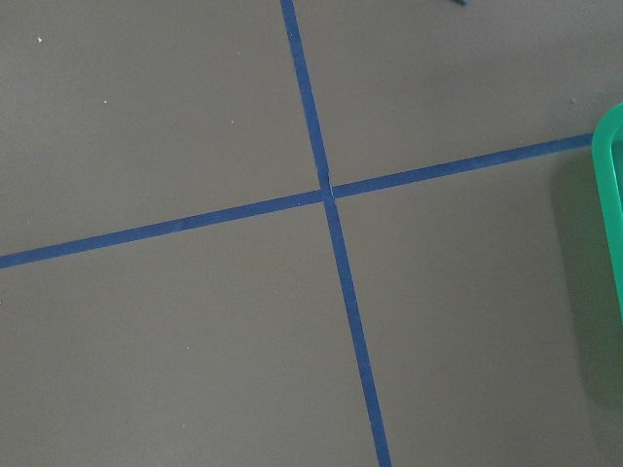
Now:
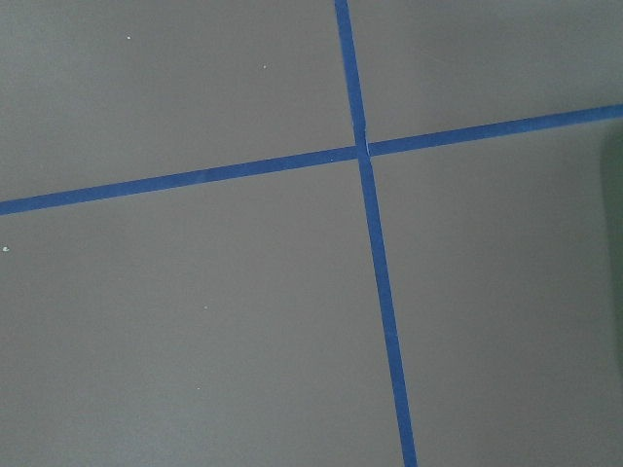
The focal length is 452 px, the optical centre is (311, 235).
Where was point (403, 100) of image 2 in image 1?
[362, 145]
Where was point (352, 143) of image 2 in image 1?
[317, 187]
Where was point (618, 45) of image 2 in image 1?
[559, 83]
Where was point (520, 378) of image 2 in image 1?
[489, 402]
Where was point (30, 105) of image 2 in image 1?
[17, 167]
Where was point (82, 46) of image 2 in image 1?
[63, 110]
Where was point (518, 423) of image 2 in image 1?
[491, 445]
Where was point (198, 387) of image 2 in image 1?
[183, 426]
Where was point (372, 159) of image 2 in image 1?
[336, 200]
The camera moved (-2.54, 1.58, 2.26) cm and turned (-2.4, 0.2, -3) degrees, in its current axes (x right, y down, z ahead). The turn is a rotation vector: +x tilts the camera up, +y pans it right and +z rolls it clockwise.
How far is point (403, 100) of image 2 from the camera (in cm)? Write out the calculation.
In image 1: (362, 145)
Lens distortion: small
Without the rotation = (362, 145) rotated by (2.4, -0.2, 3) degrees = (366, 128)
Shift in x = 366 − 403 = -37 px
Pixels from centre = 366 − 311 = 55 px
Depth = (focal length × move right − pixels from centre × move ahead) ÷ shift = (452 × (-2.54) − 55 × 2.26) ÷ (-37) = (-1148.08 − 124.3) ÷ (-37) = -1272.38 ÷ (-37) = 34.4 cm
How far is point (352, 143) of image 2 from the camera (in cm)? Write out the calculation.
In image 1: (317, 187)
Lens distortion: small
Without the rotation = (317, 187) rotated by (2.4, -0.2, 3) degrees = (318, 168)
Shift in x = 318 − 352 = -34 px
Pixels from centre = 318 − 311 = 7 px
Depth = (focal length × move right − pixels from centre × move ahead) ÷ shift = (452 × (-2.54) − 7 × 2.26) ÷ (-34) = (-1148.08 − 15.82) ÷ (-34) = -1163.9 ÷ (-34) = 34.2 cm
